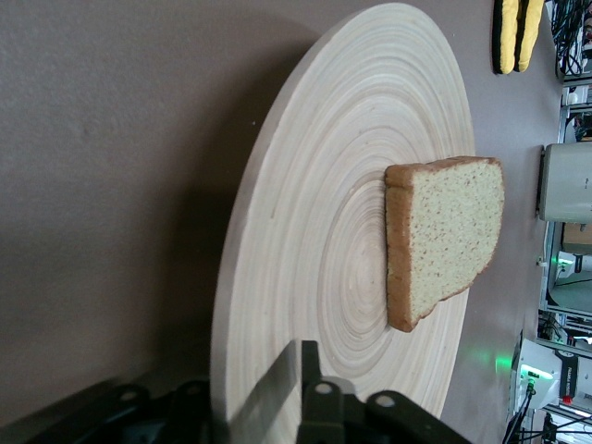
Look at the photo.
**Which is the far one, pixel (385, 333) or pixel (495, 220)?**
Pixel (495, 220).

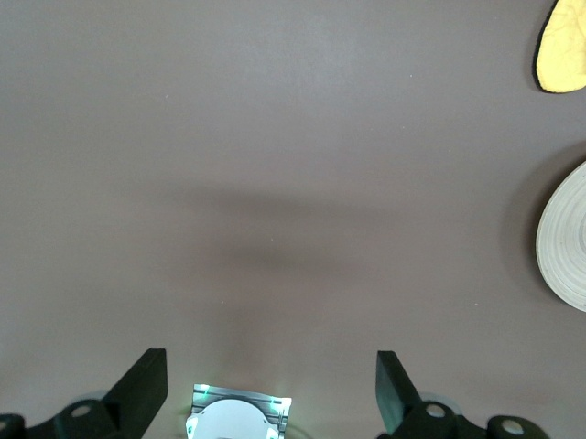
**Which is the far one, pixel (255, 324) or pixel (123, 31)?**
Pixel (255, 324).

